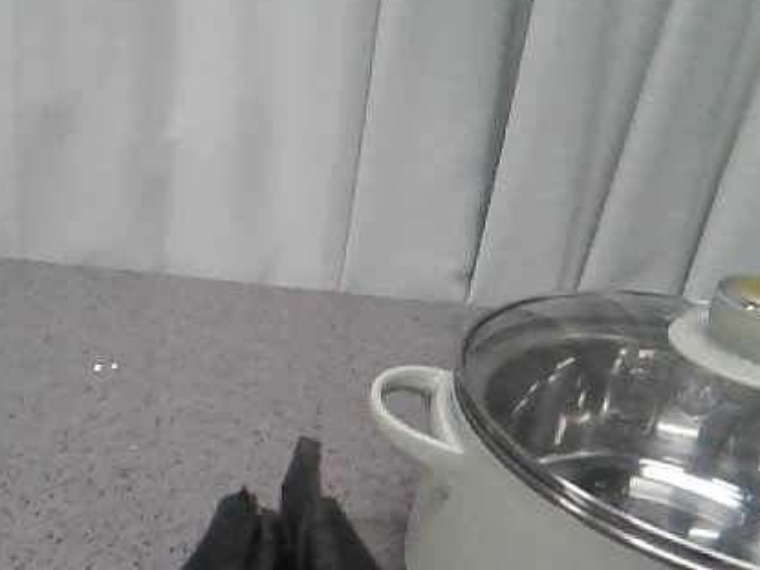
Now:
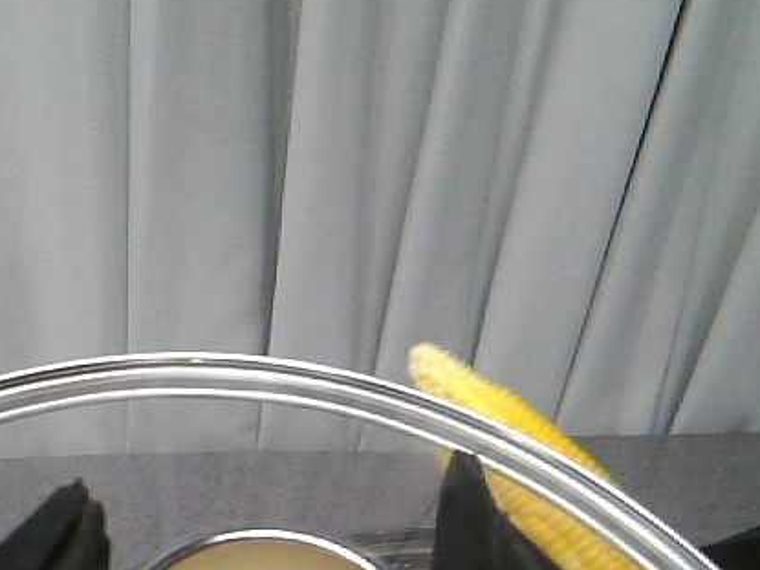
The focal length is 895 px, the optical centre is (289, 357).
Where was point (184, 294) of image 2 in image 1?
[415, 138]
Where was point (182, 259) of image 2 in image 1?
[418, 101]
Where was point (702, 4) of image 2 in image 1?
out of view
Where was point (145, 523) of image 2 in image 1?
[358, 348]
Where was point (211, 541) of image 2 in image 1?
moved
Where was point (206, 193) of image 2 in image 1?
[449, 35]
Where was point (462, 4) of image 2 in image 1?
out of view
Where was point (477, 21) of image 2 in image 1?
out of view
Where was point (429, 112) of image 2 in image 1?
out of view
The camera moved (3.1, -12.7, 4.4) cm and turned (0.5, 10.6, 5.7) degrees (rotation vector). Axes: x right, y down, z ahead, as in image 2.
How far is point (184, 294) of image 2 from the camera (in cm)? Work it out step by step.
In image 1: (415, 138)
Lens distortion: small
With the camera's turn undone = (415, 138) rotated by (-0.5, -10.6, -5.7) degrees = (227, 145)
Parallax in y = 145 - 294 = -149 px
Pixels from centre = 145 - 357 = -212 px
Depth = (focal length * move down - pixels from centre * move ahead) / parallax = (895 * (-12.7) - (-212) * 4.4) / (-149) = (-11366.5 - (-932.8)) / (-149) = -10433.7 / (-149) = 70.0 cm
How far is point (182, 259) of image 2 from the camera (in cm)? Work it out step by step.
In image 1: (418, 101)
Lens distortion: small
With the camera's turn undone = (418, 101) rotated by (-0.5, -10.6, -5.7) degrees = (226, 108)
Parallax in y = 108 - 259 = -151 px
Pixels from centre = 108 - 357 = -249 px
Depth = (focal length * move down - pixels from centre * move ahead) / parallax = (895 * (-12.7) - (-249) * 4.4) / (-151) = (-11366.5 - (-1095.6)) / (-151) = -10270.9 / (-151) = 68.0 cm
